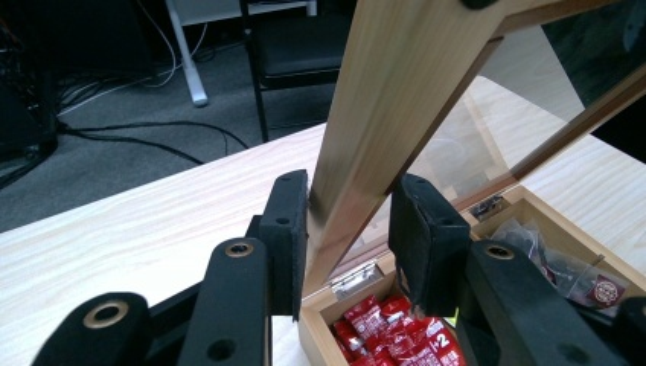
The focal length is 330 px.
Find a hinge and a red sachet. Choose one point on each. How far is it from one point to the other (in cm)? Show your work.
Hinge: pixel (364, 276), depth ≈ 23.8 cm
Red sachet: pixel (361, 316), depth ≈ 23.7 cm
Difference across the image ≈ 2.8 cm
Depth difference = 23.8 − 23.7 = 0.1 cm
Distance = √(difference across the image² + depth difference²) = √(2.8² + 0.1²) = 2.8 cm
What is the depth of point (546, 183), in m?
0.40
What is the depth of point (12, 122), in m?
1.24
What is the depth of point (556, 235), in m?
0.27
